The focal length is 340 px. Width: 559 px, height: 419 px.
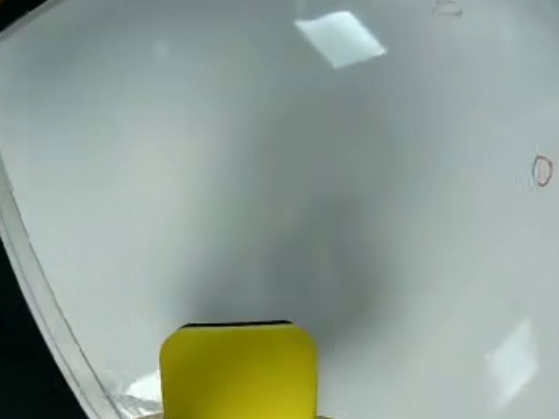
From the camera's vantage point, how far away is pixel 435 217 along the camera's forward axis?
18.6 centimetres

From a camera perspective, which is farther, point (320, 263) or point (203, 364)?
point (320, 263)

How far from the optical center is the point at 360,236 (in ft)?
0.57

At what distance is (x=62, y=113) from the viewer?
16.8 cm

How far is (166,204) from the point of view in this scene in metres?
0.16

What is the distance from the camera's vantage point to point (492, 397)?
16.7 cm

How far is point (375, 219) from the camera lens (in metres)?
0.18

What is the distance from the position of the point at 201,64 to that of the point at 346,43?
0.314 ft

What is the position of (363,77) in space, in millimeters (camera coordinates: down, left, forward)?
(-86, -55, 200)

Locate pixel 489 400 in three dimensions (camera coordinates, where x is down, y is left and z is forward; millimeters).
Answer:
(117, -147, 166)

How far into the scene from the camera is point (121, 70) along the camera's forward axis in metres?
0.18

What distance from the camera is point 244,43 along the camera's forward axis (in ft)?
0.64

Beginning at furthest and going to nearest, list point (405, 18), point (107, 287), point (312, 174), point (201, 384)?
point (405, 18) → point (312, 174) → point (107, 287) → point (201, 384)

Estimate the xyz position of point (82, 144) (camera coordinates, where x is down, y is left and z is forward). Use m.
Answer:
(-0.042, 0.109, 0.165)

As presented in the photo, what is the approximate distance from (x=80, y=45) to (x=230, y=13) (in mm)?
102

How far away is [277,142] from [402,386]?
15.1 cm

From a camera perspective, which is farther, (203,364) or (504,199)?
(504,199)

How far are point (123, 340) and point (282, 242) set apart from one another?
9.5 centimetres

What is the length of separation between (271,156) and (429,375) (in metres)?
0.15

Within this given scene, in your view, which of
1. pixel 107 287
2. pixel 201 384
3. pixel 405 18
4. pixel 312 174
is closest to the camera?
pixel 201 384

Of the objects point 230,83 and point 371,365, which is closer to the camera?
point 371,365

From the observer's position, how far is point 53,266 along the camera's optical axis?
0.15 metres

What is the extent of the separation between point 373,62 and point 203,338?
0.651 feet
